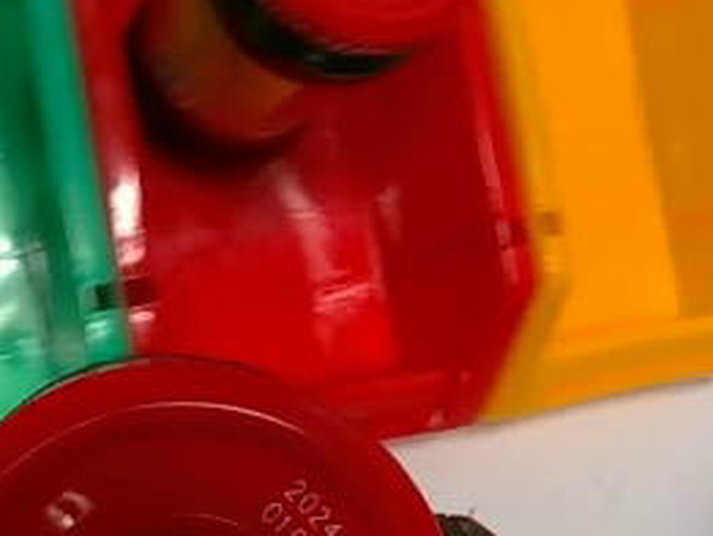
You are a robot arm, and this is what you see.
far object the spot at (x=517, y=474) vs the spot at (x=356, y=490) ... spot at (x=517, y=474)
point-to-point distance the spot at (x=613, y=220)–the spot at (x=353, y=231) (mm) ... 107
the spot at (x=613, y=220) range from camera (mm) ... 427
more remote of the spot at (x=378, y=482) and the spot at (x=353, y=231) ... spot at (x=353, y=231)
